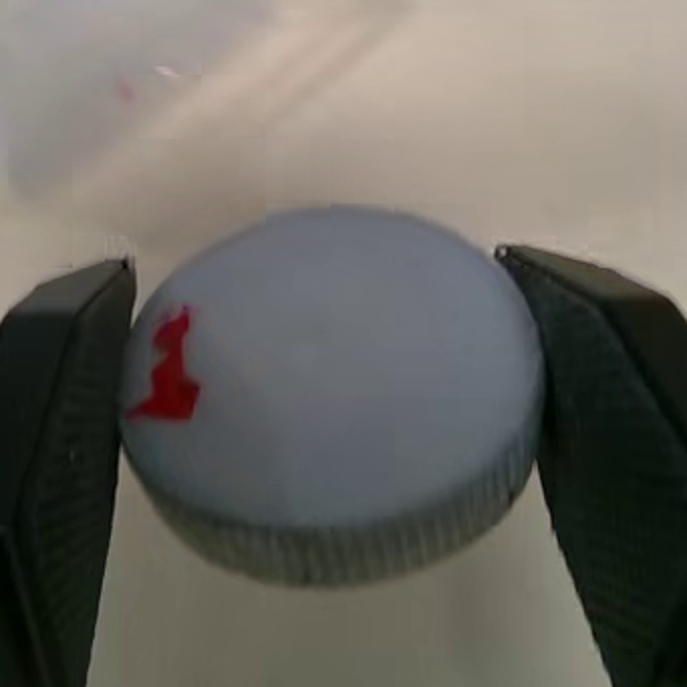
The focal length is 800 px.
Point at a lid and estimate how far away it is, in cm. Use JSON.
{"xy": [333, 387], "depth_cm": 7.9}
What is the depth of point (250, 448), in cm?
7.6
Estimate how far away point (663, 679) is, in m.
0.06
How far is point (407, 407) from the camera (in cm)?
7.7
